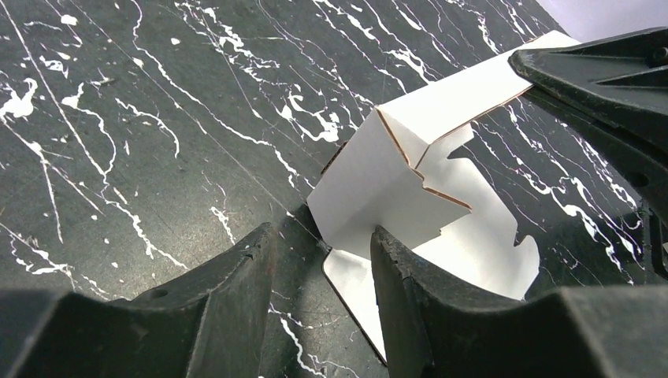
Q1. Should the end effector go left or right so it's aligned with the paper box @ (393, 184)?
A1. Right

